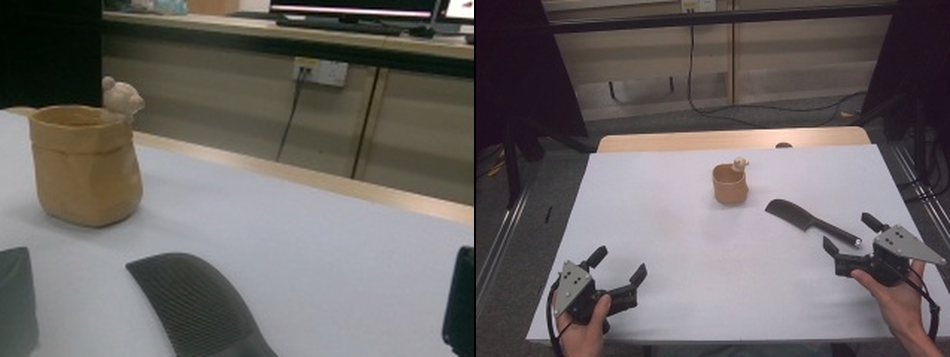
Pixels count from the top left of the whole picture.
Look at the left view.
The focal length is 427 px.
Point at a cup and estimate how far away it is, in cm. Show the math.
Position in the image: (83, 167)
Opposite edges: (36, 171), (135, 159)
Span in pixels = √((135 - 36)² + (171 - 159)²) = 100 px
Physical span ≈ 7.5 cm
Distance = focal length × physical span / span in pixels = 427 × 7.5 / 100 = 32.0 cm
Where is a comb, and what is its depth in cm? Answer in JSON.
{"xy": [208, 313], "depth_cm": 23.9}
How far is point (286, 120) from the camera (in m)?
1.521
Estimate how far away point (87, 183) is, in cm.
31.0
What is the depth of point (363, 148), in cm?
145.4
